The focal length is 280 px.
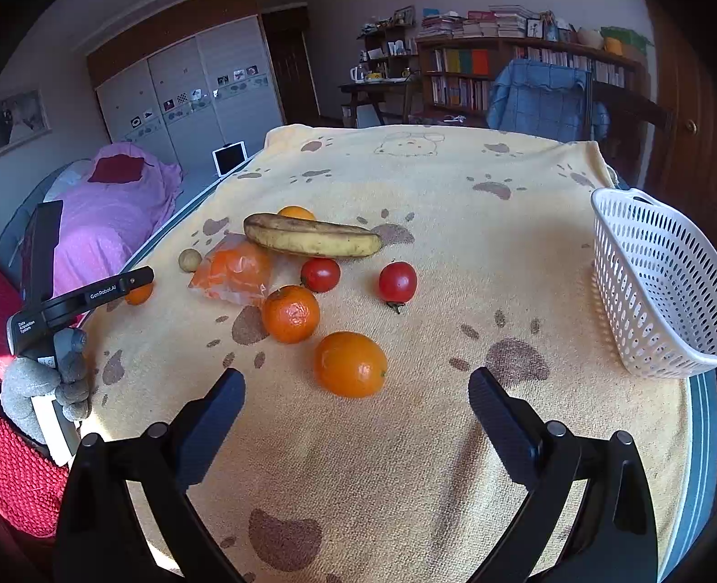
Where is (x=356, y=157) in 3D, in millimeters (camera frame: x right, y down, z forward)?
(-3, -204, 392)

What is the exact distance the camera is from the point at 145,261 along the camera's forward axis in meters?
0.295

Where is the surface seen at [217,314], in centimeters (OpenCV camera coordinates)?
(-12.3, 2.0, 22.1)

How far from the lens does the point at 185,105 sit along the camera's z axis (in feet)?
7.918

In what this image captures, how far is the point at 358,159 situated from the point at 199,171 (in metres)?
2.193

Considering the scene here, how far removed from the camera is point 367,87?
197.3 cm

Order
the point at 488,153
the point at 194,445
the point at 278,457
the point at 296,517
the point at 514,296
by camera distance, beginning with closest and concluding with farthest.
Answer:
the point at 194,445 → the point at 296,517 → the point at 278,457 → the point at 514,296 → the point at 488,153

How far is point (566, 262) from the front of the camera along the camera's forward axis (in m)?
0.195

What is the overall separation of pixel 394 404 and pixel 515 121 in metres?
1.428

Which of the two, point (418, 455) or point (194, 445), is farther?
point (418, 455)

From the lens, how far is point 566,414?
4.71 inches

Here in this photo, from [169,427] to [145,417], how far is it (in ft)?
0.492

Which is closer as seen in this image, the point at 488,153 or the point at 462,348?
the point at 462,348

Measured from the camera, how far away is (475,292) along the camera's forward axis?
0.195 m

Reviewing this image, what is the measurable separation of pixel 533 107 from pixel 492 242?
4.044ft

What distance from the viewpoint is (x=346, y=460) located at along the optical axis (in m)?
0.131

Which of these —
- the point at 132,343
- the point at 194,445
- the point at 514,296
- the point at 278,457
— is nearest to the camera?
the point at 194,445

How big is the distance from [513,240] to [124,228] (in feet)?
4.621

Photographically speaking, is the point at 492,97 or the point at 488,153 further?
the point at 492,97

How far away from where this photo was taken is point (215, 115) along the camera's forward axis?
2.678 m

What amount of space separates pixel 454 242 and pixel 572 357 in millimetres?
139

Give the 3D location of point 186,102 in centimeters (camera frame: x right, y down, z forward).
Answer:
(-213.8, -236.5, 239.5)

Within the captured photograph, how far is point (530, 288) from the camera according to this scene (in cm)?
18.7
